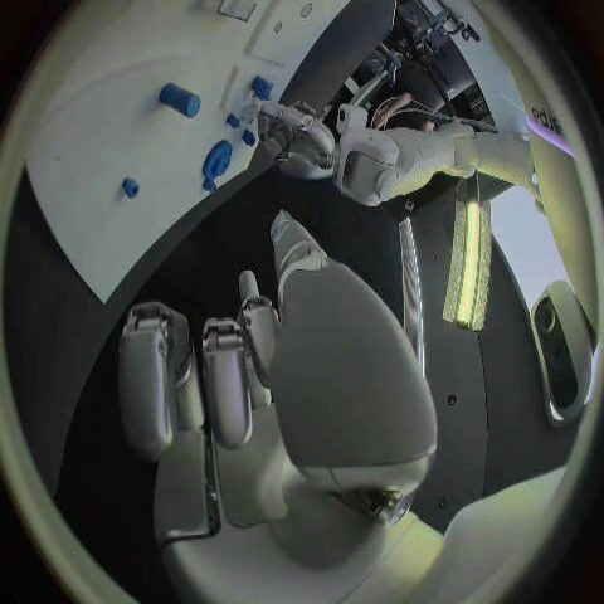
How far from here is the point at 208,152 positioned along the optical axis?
201 millimetres

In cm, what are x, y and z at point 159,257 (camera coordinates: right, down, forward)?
(-27.4, -7.1, 26.5)

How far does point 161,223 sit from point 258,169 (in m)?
0.39

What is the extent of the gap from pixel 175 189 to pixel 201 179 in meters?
0.06

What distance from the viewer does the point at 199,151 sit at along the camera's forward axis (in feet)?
0.59

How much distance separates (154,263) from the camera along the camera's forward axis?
256mm

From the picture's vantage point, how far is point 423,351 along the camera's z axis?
50.15 inches

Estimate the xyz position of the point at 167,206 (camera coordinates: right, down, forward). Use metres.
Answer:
(-0.193, -0.114, 0.194)

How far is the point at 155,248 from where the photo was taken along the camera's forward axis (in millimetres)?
239

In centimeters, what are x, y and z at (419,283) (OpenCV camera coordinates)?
(141.3, -17.1, 165.2)

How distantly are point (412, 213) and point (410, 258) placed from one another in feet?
2.97

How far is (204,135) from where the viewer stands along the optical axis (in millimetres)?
165

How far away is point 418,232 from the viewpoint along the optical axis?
2031mm

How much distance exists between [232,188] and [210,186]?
0.589 ft

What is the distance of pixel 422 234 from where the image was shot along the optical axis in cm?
194.3

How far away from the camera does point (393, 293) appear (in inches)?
63.99
